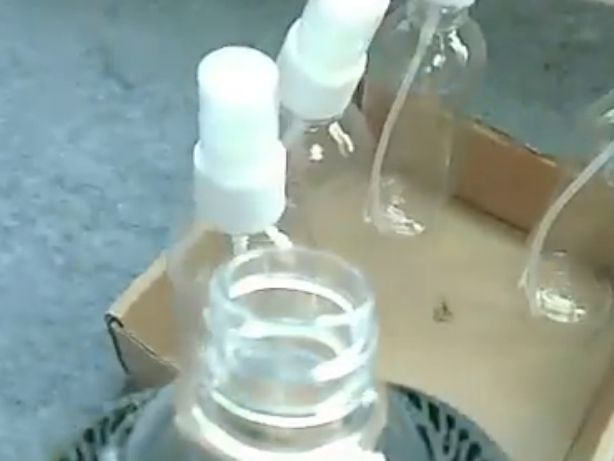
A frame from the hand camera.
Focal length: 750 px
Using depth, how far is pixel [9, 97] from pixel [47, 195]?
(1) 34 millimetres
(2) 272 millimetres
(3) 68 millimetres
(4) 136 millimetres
3
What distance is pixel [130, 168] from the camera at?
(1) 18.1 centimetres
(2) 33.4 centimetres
2
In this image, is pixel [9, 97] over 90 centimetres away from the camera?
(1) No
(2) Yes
1
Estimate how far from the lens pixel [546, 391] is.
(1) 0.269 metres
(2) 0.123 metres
1
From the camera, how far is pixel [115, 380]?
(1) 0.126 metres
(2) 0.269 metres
2
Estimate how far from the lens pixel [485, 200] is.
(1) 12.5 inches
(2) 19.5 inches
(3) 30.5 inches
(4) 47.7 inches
1
